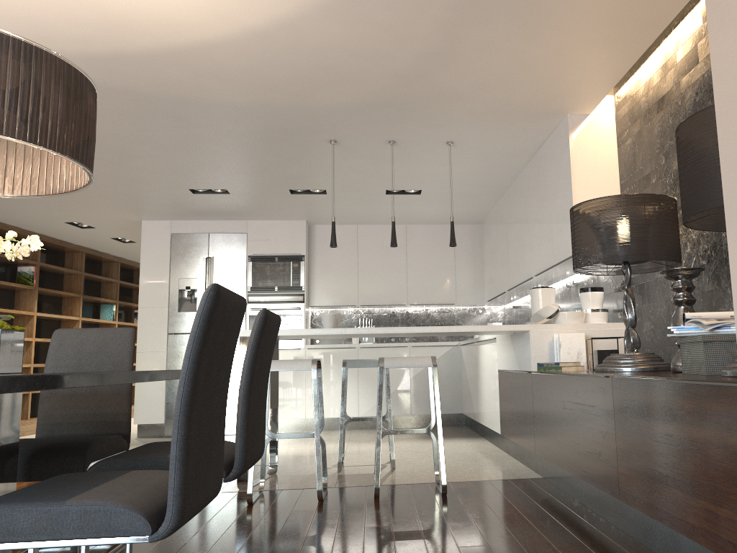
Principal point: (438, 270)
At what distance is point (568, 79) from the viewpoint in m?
3.98

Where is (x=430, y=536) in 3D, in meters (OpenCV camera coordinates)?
(-0.04, 1.18, 2.82)

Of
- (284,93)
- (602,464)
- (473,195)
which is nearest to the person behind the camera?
(602,464)

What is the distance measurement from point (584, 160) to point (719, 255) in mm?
1505

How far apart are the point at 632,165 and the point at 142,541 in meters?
3.73

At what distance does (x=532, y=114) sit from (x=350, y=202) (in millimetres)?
2878

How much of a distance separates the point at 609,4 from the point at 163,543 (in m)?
3.29

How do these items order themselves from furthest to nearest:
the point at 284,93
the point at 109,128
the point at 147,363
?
the point at 147,363 > the point at 109,128 > the point at 284,93

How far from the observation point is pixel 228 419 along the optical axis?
7.24m

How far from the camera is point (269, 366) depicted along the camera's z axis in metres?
2.42

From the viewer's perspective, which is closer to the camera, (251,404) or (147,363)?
(251,404)

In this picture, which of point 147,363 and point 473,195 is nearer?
point 473,195

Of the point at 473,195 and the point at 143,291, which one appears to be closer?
the point at 473,195

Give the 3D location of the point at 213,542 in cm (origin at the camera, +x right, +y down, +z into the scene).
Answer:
(-99, 120, 280)

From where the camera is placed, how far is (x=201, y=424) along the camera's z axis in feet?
4.95

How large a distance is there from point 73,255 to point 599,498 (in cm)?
845

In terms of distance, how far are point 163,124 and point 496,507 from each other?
11.4 feet

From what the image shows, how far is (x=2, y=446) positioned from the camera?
2175 millimetres

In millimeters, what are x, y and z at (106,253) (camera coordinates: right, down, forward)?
(-4993, -247, 9543)

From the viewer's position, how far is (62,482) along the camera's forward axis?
1.59m

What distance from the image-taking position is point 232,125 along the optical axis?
4.60 meters

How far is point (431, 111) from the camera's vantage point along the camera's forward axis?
443cm

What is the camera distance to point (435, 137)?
4959 millimetres
